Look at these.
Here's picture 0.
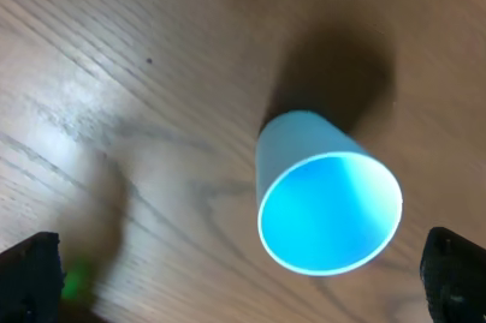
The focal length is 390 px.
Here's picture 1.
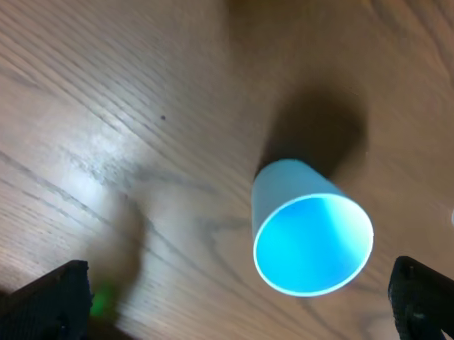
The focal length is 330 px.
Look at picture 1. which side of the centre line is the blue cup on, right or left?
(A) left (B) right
(B)
